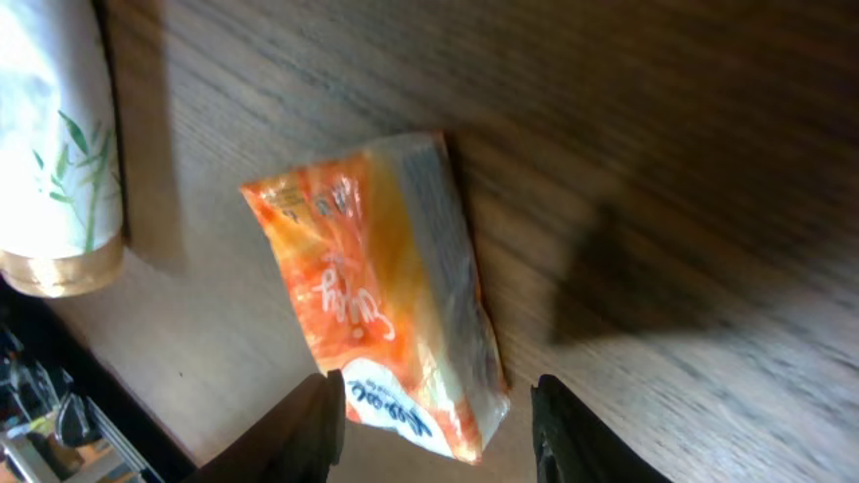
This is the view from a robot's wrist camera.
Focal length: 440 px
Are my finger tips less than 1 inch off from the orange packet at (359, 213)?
no

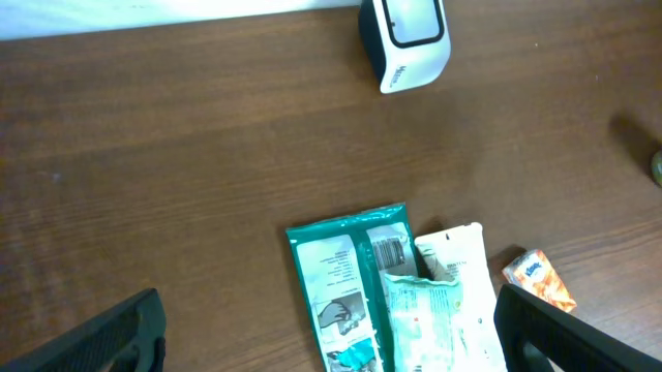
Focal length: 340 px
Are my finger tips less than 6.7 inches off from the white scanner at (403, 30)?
no

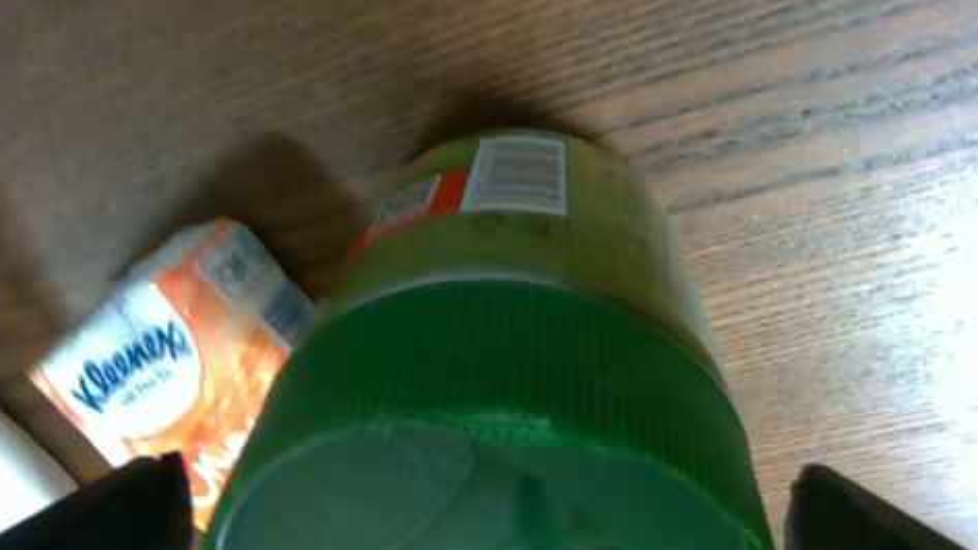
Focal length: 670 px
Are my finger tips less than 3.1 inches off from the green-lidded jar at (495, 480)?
yes

